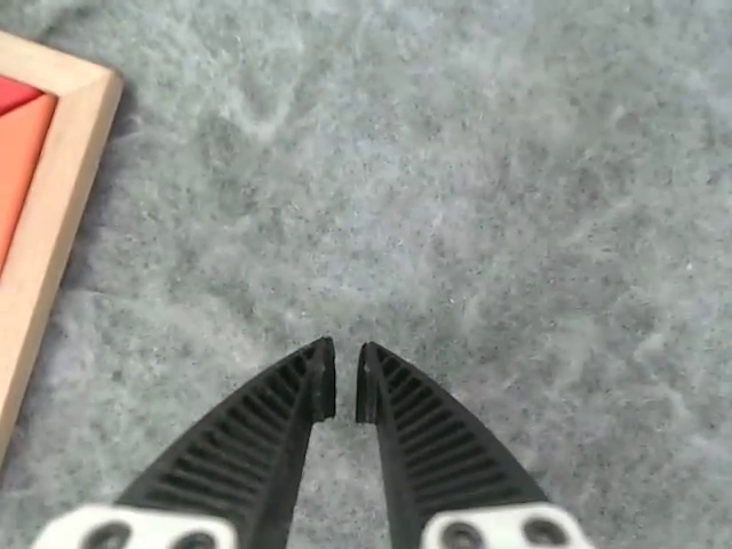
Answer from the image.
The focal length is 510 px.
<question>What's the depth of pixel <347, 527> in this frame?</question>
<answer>About 5.7 inches.</answer>
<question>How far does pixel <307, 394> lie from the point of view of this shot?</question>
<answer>About 4.3 inches.</answer>
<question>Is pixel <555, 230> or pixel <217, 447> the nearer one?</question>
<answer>Pixel <217, 447>.</answer>
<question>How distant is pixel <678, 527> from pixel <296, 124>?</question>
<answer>About 6.6 inches.</answer>
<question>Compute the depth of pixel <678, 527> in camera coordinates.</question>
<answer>About 6.3 inches.</answer>
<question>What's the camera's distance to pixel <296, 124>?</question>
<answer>About 5.6 inches.</answer>
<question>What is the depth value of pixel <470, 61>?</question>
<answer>About 5.9 inches.</answer>
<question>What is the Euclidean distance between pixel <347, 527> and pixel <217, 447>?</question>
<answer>About 2.7 inches.</answer>
